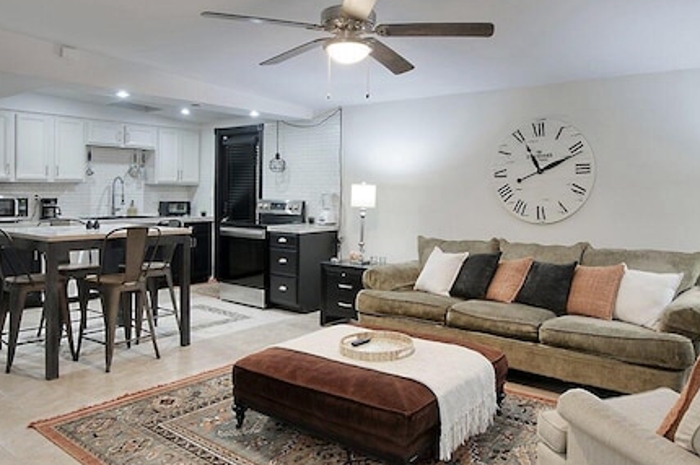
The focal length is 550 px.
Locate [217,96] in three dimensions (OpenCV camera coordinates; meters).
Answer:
(-1.30, -1.35, 5.36)

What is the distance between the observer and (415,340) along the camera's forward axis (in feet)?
10.7

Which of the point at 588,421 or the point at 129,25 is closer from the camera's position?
the point at 588,421

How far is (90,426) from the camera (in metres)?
3.09

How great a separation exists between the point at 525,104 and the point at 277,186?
11.1 feet

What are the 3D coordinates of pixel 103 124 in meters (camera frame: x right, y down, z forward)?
(-3.08, -1.37, 6.94)

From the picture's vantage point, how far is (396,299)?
4.44 meters

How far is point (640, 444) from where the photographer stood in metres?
1.63

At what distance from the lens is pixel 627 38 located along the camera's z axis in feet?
10.9

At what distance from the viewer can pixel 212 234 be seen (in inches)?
305

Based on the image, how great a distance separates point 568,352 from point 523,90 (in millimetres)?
2425

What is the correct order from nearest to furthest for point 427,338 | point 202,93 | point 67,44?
point 427,338, point 67,44, point 202,93

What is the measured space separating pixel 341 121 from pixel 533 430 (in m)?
4.16

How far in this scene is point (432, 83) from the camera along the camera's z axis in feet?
16.0

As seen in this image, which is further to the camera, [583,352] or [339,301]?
[339,301]

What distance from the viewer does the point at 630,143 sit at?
4232 mm

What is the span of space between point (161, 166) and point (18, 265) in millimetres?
2328

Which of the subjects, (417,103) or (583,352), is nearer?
(583,352)

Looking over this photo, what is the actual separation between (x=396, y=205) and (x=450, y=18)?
2851 mm

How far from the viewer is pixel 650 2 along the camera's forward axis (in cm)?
276

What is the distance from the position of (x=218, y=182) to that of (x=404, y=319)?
4.28 m

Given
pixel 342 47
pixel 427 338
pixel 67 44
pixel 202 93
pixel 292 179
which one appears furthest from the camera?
pixel 292 179

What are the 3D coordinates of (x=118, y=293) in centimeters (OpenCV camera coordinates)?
(-166, 43, 407)
